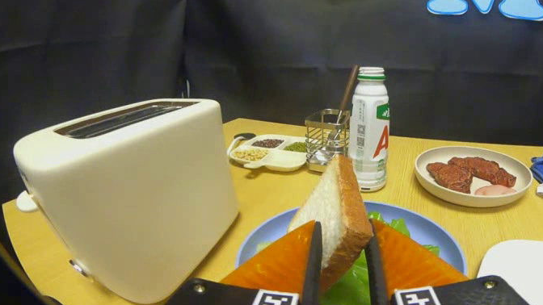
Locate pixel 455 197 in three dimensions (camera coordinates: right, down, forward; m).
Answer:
(0.241, 0.082, 0.286)

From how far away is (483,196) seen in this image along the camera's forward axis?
0.846 feet

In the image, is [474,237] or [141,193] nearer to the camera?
[141,193]

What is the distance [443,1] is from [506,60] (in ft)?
0.82

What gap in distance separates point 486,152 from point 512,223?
22.1 centimetres

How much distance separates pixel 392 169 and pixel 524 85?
1.535 feet

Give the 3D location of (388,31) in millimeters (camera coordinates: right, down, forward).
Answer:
(290, -359, 551)

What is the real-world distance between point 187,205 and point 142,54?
765 mm

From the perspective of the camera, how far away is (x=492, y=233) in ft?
0.73

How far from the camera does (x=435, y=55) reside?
1.680 ft

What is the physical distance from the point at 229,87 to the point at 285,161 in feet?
1.62

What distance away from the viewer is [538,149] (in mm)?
377

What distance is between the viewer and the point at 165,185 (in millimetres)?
205

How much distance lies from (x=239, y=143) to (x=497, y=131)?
0.68 meters

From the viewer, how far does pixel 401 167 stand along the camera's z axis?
1.446 ft

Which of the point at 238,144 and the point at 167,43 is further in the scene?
the point at 167,43

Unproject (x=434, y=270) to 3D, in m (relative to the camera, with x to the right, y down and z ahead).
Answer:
(0.058, 0.057, 0.077)

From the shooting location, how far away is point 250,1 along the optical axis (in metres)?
0.70

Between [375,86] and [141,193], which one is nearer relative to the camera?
[141,193]

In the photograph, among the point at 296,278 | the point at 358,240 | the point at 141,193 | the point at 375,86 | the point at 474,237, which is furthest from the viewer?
the point at 375,86

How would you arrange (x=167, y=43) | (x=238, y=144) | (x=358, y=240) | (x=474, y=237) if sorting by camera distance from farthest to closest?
(x=167, y=43) → (x=238, y=144) → (x=474, y=237) → (x=358, y=240)

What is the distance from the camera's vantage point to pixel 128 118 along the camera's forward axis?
0.25m

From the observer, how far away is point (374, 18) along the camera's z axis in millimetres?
556
